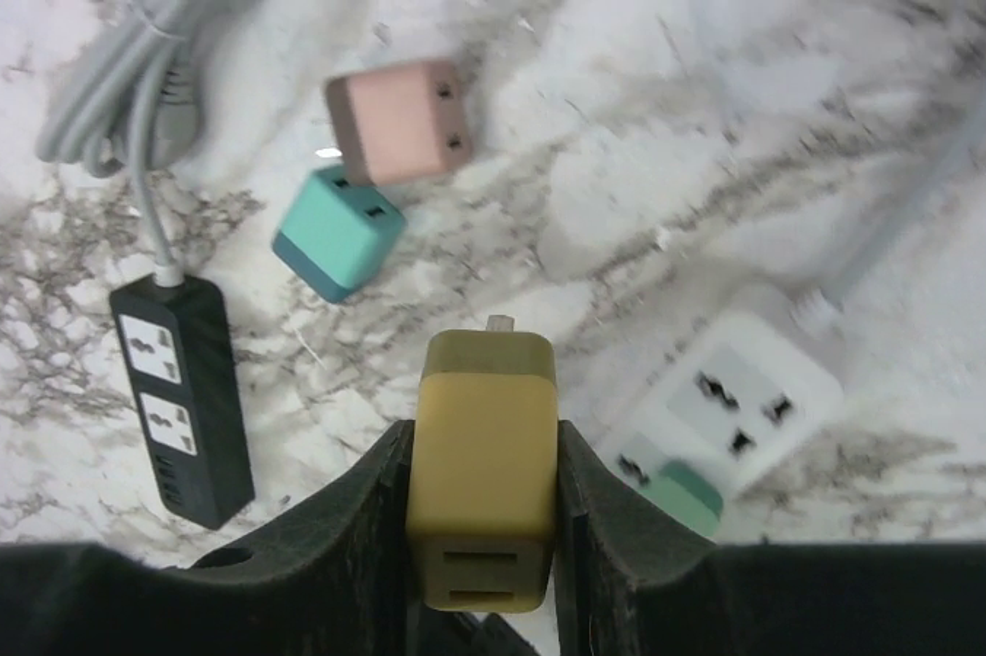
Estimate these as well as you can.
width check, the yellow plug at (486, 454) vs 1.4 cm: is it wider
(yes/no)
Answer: Yes
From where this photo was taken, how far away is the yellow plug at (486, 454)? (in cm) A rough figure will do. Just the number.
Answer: 12
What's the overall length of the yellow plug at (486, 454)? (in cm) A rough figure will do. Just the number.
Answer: 6
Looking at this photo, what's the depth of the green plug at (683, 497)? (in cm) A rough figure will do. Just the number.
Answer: 26
